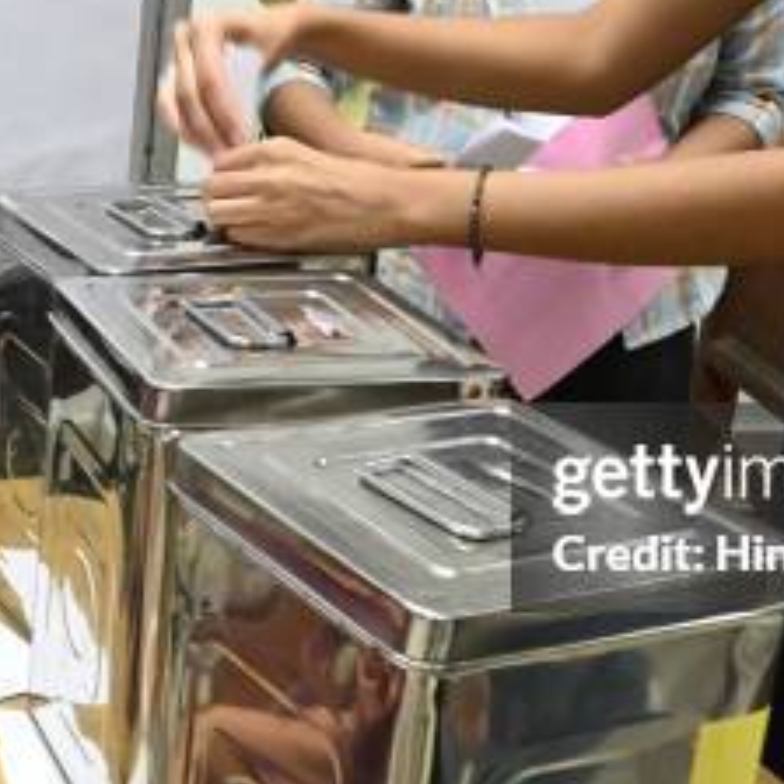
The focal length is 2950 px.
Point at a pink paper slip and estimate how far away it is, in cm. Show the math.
Position in the image: (554, 292)
Endpoints: (505, 372), (645, 99)
Apparent size = sqrt((645 - 505)**2 + (372 - 99)**2) = 307 px
Actual size ~ 18.6 cm
Depth = focal length * actual size / apparent size = 2950 * 18.6 / 307 = 178.7 cm
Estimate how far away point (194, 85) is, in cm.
168.4
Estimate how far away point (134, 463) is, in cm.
138.5
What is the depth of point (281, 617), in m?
1.243
